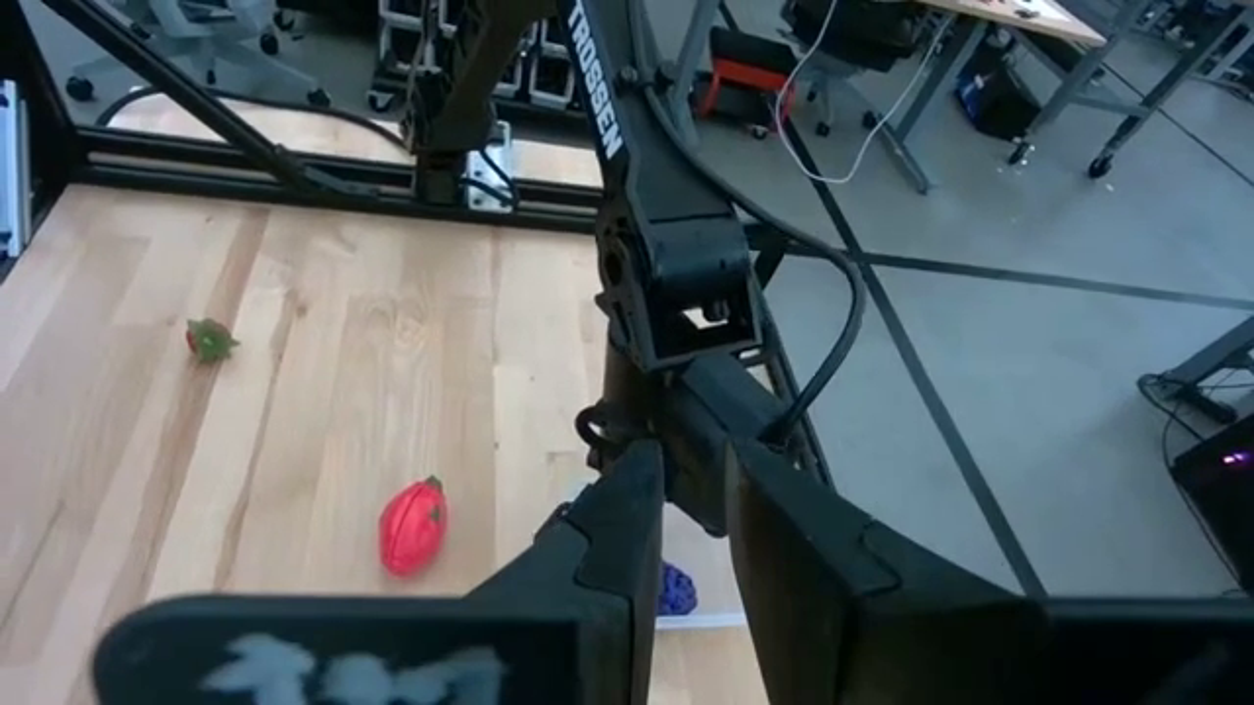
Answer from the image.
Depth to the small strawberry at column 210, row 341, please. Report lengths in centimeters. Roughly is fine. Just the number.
53
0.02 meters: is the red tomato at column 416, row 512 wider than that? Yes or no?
yes
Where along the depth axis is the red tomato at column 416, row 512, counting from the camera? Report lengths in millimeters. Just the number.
468
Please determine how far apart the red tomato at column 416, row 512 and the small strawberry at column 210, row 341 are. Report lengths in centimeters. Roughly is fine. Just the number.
24
